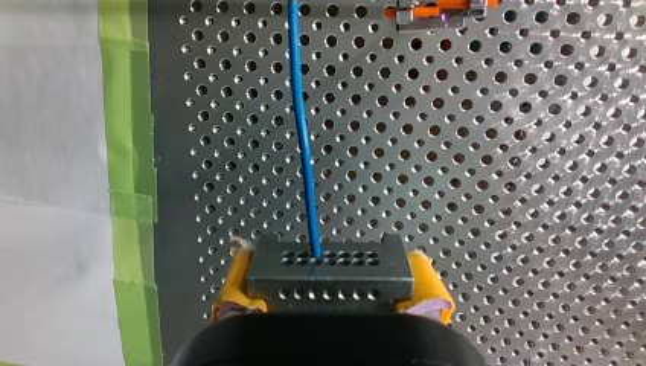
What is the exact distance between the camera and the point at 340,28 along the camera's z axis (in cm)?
32.7

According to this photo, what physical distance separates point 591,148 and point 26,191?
0.477 metres

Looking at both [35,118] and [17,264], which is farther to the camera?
[17,264]

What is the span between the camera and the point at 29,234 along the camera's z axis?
1.444 ft

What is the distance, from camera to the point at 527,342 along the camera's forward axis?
399mm

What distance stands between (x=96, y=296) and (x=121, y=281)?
3.6 centimetres

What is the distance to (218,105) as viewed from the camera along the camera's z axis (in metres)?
0.360

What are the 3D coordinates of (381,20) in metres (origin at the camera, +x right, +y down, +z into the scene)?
(0.040, -0.122, 0.321)

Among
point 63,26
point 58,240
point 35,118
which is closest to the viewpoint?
point 63,26

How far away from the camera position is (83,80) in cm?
37.3

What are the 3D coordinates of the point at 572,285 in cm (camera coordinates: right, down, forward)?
(20.1, 7.3, 37.4)

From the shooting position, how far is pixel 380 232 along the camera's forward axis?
1.244 ft

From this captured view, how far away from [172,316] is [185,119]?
0.195 m

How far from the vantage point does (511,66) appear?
31.9 cm

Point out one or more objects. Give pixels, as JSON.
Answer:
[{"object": "dark connector", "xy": [329, 267]}, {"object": "orange-edged fitting", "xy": [434, 12]}]

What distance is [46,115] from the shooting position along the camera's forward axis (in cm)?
39.2

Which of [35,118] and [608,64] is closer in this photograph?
[608,64]
